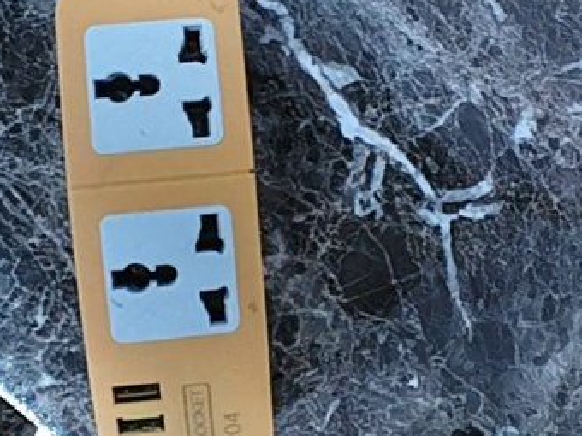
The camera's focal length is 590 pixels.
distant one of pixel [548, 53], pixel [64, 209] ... pixel [548, 53]
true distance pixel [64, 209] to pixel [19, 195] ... 0.015 metres
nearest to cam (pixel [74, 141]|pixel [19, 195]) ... pixel [74, 141]
